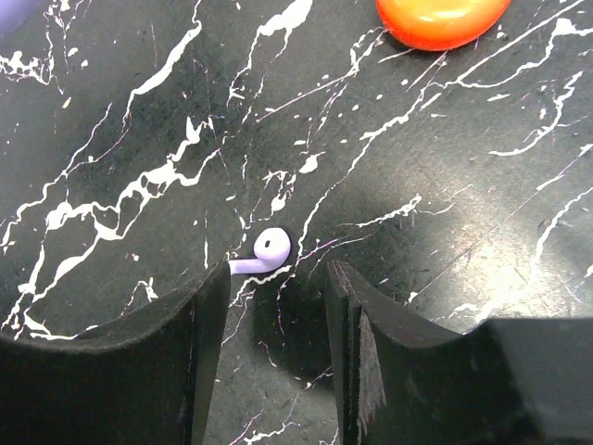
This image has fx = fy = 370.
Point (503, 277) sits 13.6 centimetres from the camera.
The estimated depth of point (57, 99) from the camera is 20.5 centimetres.
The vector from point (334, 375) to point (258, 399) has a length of 5.9 centimetres.
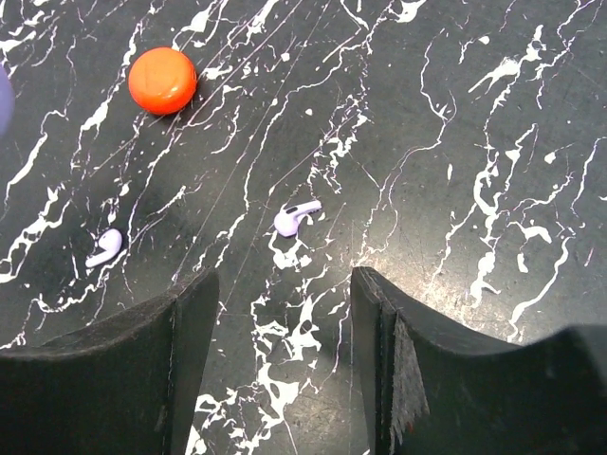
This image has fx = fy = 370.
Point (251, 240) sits 25.0 centimetres from the camera.
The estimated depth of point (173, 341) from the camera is 9.4 centimetres.
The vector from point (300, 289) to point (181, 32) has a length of 22.2 centimetres.
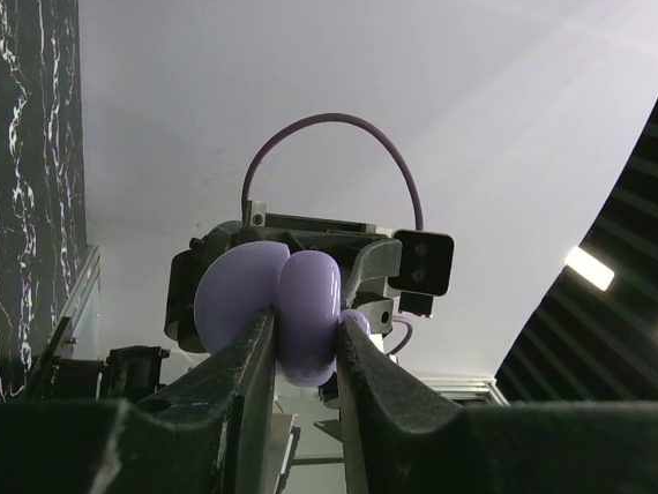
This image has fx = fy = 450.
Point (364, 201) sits 81.0 centimetres from the camera.
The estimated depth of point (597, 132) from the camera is 83.6 centimetres.
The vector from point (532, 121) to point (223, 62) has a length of 52.9 centimetres.
